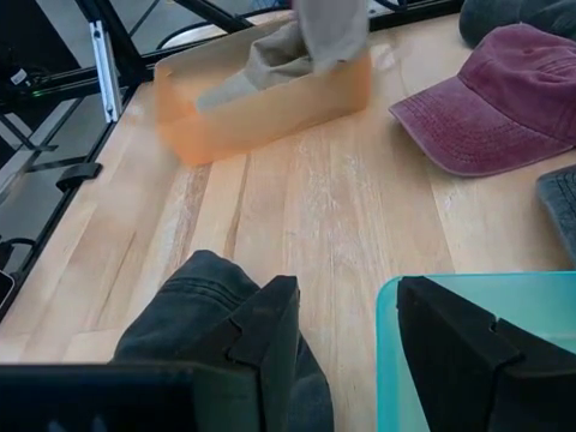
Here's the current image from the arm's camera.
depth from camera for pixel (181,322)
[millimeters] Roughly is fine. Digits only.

265

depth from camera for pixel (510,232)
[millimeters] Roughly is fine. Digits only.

295

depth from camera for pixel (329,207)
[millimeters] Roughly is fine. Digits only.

367

